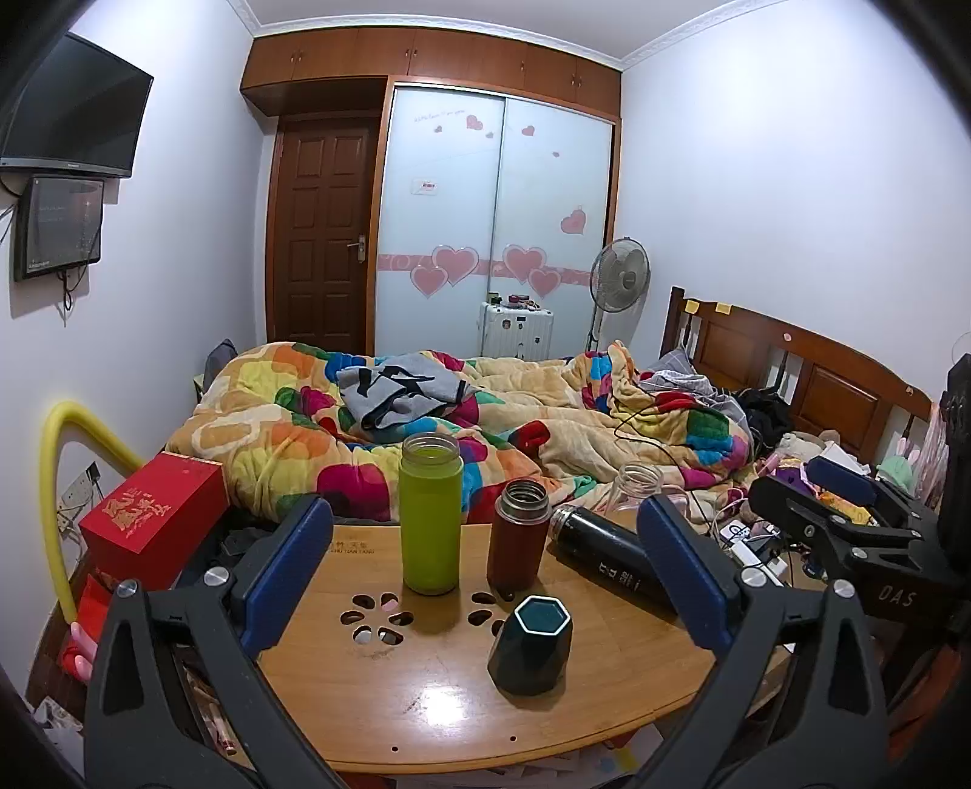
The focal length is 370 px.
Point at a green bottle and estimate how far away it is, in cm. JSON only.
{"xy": [429, 483], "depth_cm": 32.2}
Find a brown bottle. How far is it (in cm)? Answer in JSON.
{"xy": [521, 521], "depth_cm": 35.4}
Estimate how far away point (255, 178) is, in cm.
206.2
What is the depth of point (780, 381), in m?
1.11
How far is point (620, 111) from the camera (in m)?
1.95
